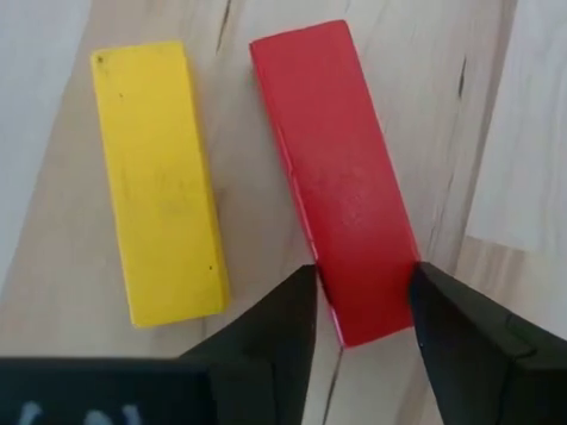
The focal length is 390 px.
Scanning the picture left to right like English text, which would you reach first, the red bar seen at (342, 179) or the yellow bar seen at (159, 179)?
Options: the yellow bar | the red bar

the yellow bar

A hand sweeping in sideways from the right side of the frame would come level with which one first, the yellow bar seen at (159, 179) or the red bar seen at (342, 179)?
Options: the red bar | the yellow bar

the red bar

